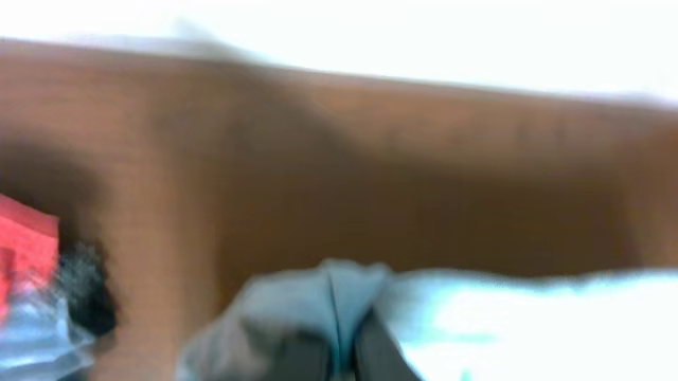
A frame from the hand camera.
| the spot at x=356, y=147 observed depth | 47.0 centimeters |
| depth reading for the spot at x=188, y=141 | 40.0 centimeters |
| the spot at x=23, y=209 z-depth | 25.5 centimeters |
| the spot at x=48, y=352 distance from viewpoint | 25.9 centimeters |
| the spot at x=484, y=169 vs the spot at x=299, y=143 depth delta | 8.4 centimeters |
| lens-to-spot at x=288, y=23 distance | 45.1 centimeters |
